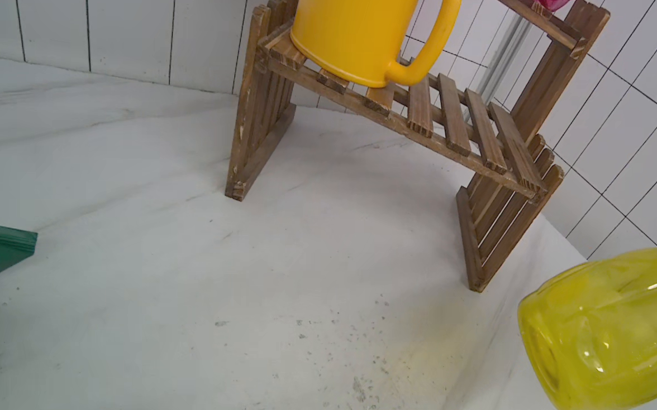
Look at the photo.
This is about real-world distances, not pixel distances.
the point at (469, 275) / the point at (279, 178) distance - 10 in
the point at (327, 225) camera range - 17 in
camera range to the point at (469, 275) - 17 in
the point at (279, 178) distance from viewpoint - 18 in
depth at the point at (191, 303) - 12 in
